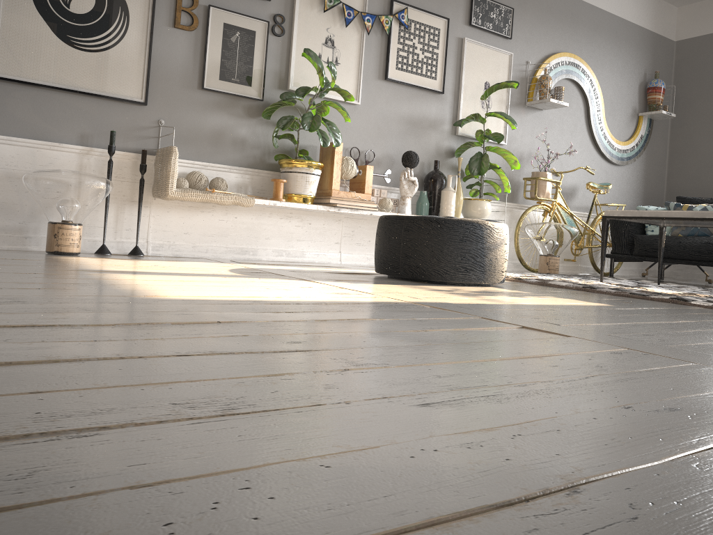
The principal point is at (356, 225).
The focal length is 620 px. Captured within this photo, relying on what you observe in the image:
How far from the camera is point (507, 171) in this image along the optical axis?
5410mm

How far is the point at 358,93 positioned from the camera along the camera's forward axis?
448cm

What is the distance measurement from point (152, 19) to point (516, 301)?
2653 millimetres

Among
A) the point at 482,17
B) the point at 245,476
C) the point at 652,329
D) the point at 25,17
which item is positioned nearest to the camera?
the point at 245,476

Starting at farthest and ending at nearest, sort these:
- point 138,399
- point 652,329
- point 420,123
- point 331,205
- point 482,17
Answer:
point 482,17 → point 420,123 → point 331,205 → point 652,329 → point 138,399

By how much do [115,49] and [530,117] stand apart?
358 centimetres

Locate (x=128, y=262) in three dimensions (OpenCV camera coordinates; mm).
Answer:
(-1094, 180, 2955)

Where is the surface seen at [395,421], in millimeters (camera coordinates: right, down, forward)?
(47, 238, 750)

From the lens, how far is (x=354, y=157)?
177 inches

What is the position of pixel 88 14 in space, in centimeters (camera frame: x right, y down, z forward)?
(-150, -118, 345)

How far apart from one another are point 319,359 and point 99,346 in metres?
0.37

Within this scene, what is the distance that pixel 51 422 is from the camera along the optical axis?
0.65 metres

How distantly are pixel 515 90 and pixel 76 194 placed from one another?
150 inches

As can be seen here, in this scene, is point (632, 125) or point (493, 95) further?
point (632, 125)

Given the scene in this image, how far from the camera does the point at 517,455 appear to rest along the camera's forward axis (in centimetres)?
65

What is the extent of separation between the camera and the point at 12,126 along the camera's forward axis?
10.8 feet

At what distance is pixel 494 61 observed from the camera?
17.2 ft

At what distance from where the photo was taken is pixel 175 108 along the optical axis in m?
3.76

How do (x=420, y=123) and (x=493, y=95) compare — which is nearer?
(x=420, y=123)

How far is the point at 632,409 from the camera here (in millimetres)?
874

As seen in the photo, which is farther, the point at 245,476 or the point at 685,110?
the point at 685,110

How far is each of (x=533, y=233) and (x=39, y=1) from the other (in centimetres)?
381

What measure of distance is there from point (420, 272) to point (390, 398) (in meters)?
2.27
